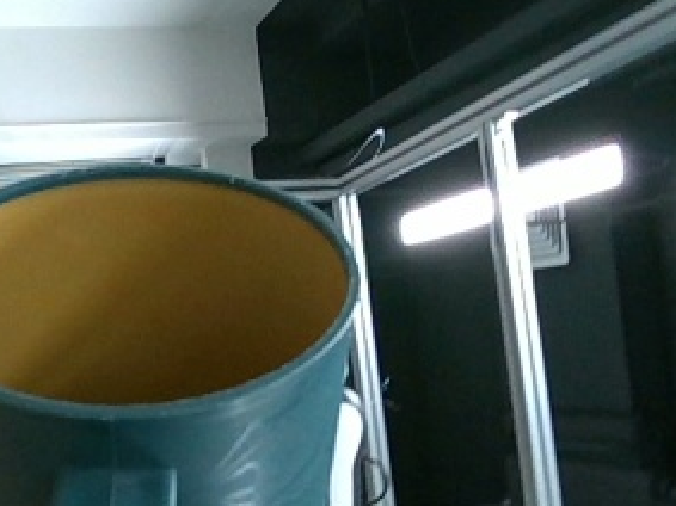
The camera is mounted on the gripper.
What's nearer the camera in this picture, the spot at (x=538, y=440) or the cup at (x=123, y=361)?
The cup at (x=123, y=361).
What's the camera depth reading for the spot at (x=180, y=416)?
Roughly 0.122 m.
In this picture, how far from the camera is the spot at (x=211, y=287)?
Roughly 0.183 m.
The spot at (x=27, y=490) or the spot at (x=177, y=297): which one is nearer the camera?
The spot at (x=27, y=490).
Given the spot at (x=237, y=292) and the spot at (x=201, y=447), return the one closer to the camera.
The spot at (x=201, y=447).
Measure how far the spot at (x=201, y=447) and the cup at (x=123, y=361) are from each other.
Roughly 0.067 m.
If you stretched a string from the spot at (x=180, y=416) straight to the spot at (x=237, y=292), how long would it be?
Roughly 0.062 m.
